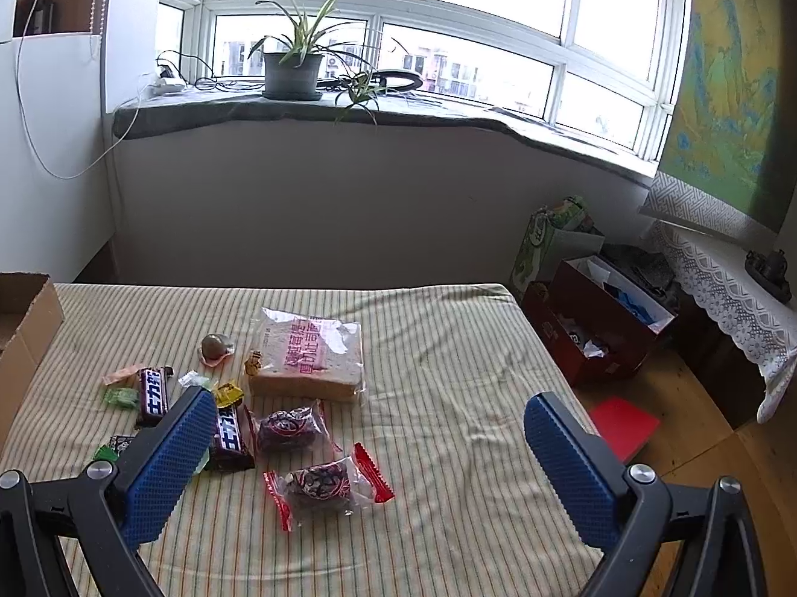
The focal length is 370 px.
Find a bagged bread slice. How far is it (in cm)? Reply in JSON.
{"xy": [297, 356], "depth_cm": 33.3}
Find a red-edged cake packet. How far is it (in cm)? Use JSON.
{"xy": [350, 483], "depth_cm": 24.2}
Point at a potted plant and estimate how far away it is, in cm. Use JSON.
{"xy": [290, 72], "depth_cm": 72.4}
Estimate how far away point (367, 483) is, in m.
0.250
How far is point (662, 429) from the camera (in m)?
0.602
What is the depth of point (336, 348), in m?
0.348
